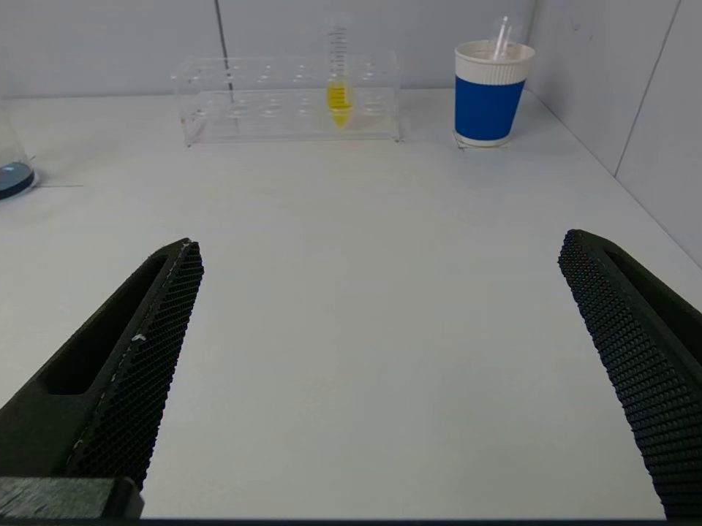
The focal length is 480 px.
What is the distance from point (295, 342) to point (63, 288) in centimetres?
17.8

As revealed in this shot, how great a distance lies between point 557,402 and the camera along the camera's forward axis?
0.838 feet

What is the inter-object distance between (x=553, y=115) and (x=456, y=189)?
9.19 inches

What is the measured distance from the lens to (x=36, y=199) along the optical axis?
435mm

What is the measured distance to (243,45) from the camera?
63.4 cm

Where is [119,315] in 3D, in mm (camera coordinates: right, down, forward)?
(-46, 11, 94)

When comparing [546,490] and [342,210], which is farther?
[342,210]

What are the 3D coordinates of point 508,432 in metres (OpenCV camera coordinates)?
(0.080, 0.086, 0.241)

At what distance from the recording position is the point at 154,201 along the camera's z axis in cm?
42.9

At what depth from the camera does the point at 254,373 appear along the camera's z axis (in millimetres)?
273

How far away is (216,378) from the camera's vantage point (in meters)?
0.270

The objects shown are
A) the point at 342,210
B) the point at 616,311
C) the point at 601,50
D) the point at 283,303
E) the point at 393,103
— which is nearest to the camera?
the point at 616,311

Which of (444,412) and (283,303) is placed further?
(283,303)

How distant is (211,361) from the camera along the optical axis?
28.0 centimetres

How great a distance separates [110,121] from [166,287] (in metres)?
0.578

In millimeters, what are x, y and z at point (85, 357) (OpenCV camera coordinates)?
(-49, 18, 87)

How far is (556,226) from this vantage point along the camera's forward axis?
1.279ft

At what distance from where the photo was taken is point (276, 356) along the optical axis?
0.927ft

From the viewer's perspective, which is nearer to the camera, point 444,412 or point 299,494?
point 299,494

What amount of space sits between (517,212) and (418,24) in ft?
1.142

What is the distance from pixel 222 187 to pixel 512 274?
0.271 m

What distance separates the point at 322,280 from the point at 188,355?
10.4 cm

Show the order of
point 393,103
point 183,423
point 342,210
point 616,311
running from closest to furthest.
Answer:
point 616,311, point 183,423, point 342,210, point 393,103
